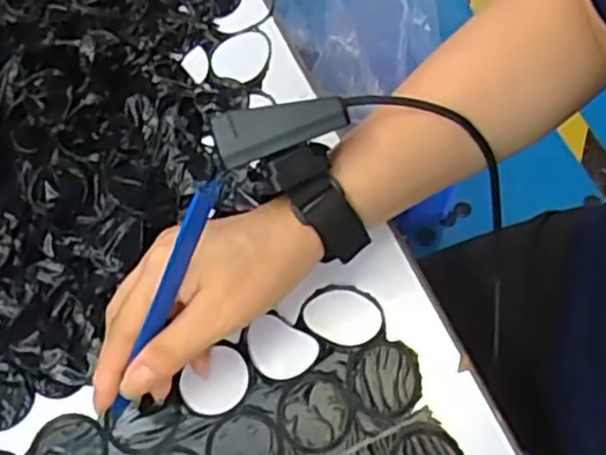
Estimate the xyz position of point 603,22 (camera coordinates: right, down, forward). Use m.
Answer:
(0.157, -0.108, 0.381)

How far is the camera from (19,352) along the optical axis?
420 mm

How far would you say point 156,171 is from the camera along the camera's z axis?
45.7 cm

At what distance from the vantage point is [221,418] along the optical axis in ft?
1.330

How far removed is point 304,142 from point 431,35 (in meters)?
0.528

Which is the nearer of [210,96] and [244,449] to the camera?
[244,449]

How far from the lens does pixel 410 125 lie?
1.279ft

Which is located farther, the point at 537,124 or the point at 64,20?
the point at 64,20

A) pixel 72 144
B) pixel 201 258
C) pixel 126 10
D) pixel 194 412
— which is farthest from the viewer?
pixel 126 10

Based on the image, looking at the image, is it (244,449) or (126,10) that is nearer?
(244,449)

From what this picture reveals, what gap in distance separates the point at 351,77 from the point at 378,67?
79mm

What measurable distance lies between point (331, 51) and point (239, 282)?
0.573 metres

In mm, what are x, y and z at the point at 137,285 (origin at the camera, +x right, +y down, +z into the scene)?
(-82, 29, 375)

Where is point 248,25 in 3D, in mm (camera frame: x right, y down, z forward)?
(-37, -137, 501)

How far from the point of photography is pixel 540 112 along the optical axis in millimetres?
404

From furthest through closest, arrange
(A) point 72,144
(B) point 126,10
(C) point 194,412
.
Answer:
(B) point 126,10 > (A) point 72,144 > (C) point 194,412

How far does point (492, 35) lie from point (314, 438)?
0.776 feet

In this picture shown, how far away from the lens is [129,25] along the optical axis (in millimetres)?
495

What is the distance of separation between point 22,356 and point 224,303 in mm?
132

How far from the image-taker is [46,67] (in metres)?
0.462

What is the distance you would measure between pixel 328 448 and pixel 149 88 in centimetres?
24.6

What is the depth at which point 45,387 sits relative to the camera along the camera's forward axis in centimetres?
41.9

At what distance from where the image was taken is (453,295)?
57.7 centimetres
